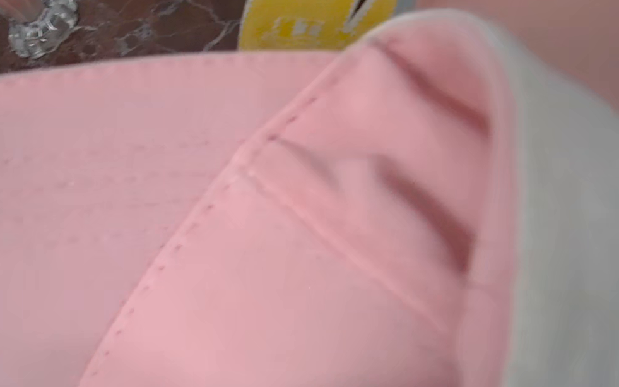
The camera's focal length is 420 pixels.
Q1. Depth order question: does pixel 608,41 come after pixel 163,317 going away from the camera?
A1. Yes

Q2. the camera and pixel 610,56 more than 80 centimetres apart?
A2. No

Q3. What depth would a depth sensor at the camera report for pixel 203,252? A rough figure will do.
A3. Around 7 centimetres

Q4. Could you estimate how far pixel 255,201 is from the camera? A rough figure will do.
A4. Around 7 centimetres

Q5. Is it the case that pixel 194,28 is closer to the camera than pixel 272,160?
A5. No

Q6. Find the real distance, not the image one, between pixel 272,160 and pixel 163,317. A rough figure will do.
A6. Around 3 centimetres

